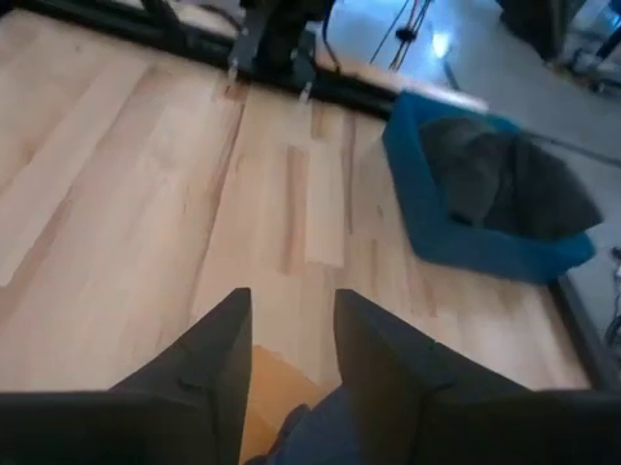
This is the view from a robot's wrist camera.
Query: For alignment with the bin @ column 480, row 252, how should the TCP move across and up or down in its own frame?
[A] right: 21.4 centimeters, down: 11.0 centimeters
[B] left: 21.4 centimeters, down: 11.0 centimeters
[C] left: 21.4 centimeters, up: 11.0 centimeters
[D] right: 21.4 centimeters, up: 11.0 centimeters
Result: [A] right: 21.4 centimeters, down: 11.0 centimeters
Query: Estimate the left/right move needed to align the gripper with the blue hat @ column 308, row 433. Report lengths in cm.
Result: right: 1.5 centimeters
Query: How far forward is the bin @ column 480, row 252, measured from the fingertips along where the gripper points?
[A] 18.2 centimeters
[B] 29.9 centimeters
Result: [B] 29.9 centimeters
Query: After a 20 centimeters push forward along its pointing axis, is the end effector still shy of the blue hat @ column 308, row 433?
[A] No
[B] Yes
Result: [A] No
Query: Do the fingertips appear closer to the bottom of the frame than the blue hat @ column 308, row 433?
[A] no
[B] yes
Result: [A] no
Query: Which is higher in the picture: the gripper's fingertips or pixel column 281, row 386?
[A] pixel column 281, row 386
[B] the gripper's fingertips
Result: [B] the gripper's fingertips
